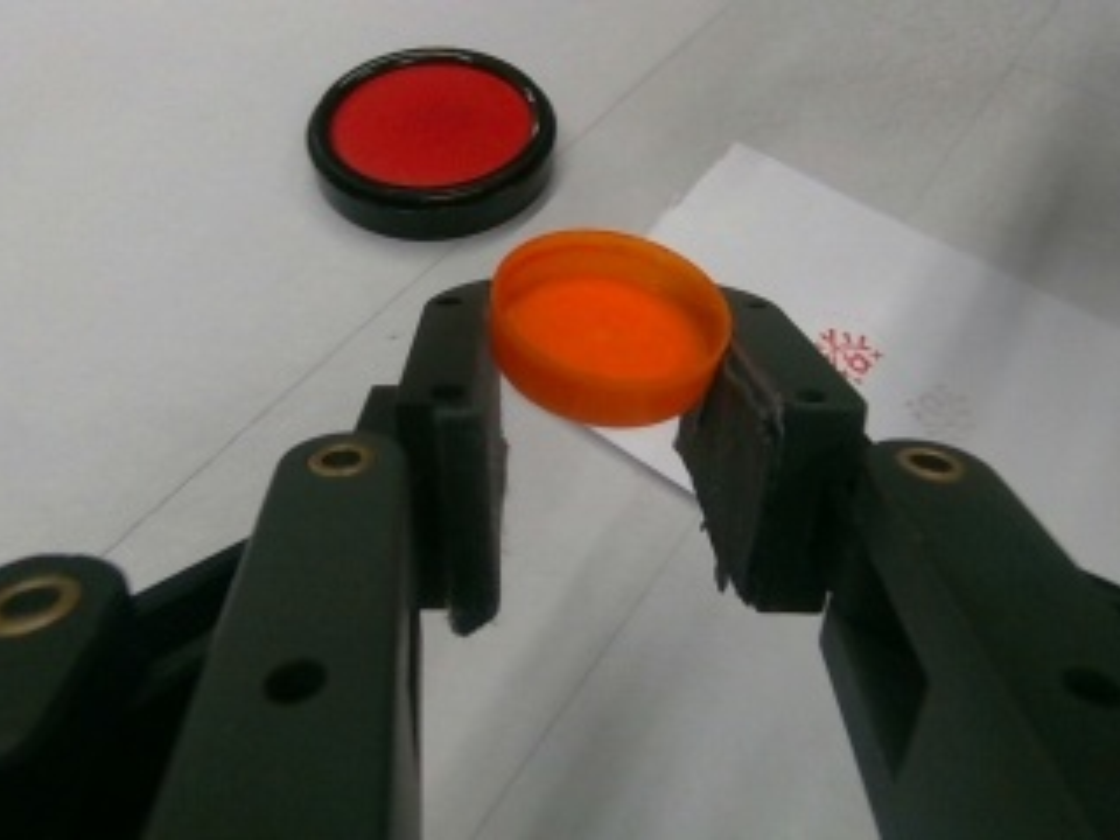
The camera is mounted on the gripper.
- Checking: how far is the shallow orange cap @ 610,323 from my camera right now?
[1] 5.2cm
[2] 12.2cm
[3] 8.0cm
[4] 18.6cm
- [3] 8.0cm
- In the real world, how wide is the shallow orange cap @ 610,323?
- 2.5cm
